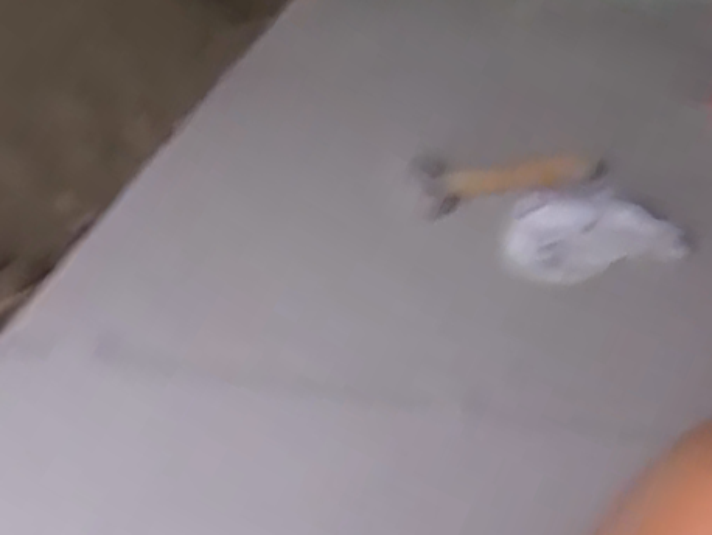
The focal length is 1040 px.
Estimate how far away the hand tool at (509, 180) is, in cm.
129.0
